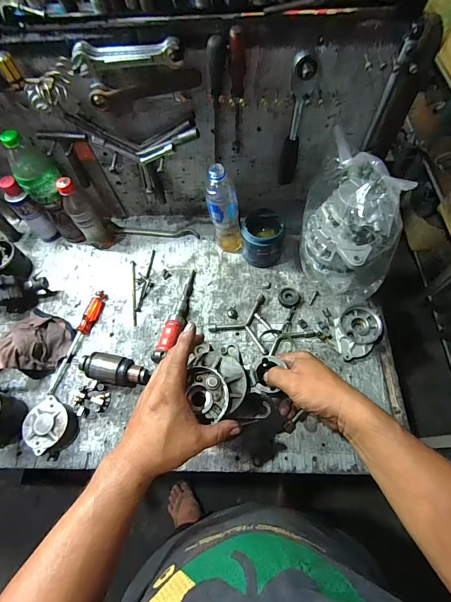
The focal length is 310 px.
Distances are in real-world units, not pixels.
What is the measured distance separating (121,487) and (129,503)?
21mm

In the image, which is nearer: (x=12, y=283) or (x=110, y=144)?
(x=110, y=144)

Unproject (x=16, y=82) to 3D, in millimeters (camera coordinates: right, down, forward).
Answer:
(-319, -333, 477)

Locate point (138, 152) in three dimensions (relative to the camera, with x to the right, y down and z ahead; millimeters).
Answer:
(-164, -280, 591)

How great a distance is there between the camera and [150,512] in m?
1.22

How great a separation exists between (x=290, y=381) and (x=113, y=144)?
515 millimetres

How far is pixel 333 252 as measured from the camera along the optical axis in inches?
22.61

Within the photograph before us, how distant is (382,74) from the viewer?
49.1 centimetres

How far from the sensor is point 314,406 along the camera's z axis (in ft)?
1.26

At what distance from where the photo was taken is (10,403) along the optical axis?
65.0 cm

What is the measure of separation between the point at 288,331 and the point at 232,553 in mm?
415

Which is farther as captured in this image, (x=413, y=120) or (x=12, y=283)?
(x=413, y=120)

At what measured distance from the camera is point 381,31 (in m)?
0.45

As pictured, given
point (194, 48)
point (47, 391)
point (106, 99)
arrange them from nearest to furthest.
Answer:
point (194, 48) → point (106, 99) → point (47, 391)

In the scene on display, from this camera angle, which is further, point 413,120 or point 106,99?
point 413,120

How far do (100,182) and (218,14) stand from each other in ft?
1.34

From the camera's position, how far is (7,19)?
441 mm

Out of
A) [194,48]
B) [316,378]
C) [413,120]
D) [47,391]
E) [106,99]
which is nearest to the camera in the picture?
[316,378]

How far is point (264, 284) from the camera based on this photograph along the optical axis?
0.70 meters

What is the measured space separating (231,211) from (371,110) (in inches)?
11.85

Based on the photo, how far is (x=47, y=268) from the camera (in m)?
0.76

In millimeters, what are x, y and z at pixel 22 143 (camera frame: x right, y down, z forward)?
(-388, -300, 597)

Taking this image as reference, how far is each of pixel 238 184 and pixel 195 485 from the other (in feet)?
3.82
